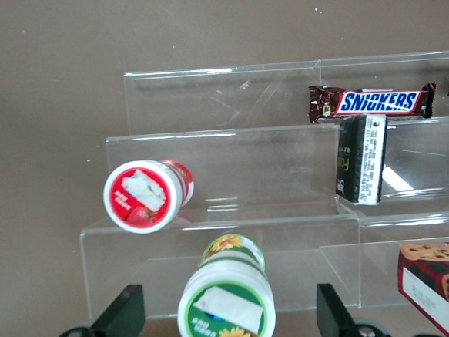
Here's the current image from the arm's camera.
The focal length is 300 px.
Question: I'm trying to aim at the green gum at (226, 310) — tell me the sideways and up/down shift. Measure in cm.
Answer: left 0.3cm; down 1.5cm

